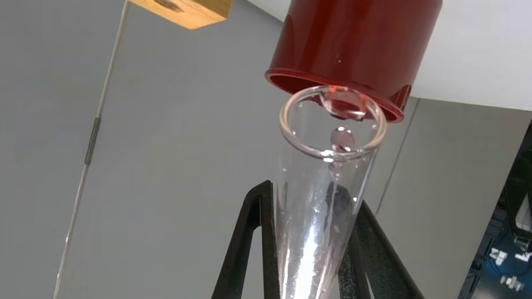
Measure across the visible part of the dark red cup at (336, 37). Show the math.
True size: about 7.4 cm
Edge pixels: (284, 23), (420, 62)
Size in the image = sqrt((420 - 284)^2 + (62 - 23)^2) = 141 px
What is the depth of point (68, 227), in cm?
34.9
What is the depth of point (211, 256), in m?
0.45
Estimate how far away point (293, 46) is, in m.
0.19
